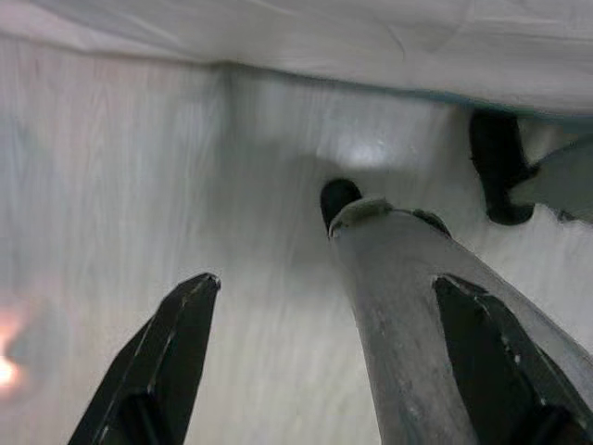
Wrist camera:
### Relative to the camera, is point (154, 406) nearer than point (202, 90)?
yes

### What's the z-distance of point (183, 354) from the camera? A rough figure will do.
The camera is 84 mm from point (183, 354).

### Q: distance between point (544, 377) and point (154, 406)? A rough figure will do.
It comes to 74 mm.

### Checking: how far is point (544, 377) from my camera right now? A rough figure will do.
Its depth is about 71 mm.

### Please compute the straight-line distance between point (518, 324) and point (106, 14). A rough figure will do.
I'd say 401 mm.

